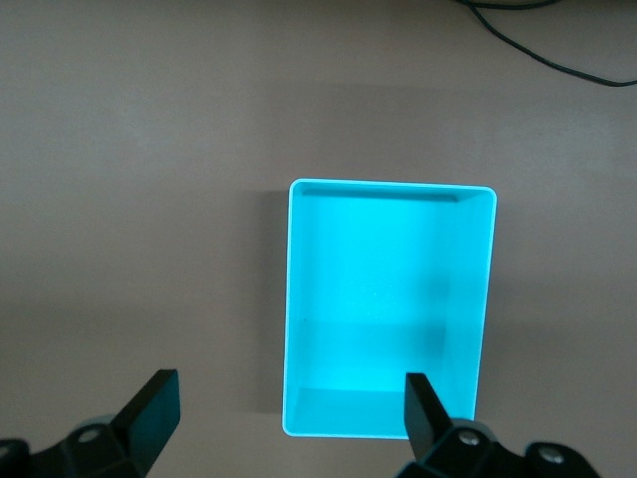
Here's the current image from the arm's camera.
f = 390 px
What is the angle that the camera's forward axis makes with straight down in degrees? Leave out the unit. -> 6
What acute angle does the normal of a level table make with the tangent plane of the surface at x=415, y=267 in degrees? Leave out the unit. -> 89
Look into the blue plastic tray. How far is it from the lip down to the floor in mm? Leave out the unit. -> 111
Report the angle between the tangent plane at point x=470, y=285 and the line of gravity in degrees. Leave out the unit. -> 0
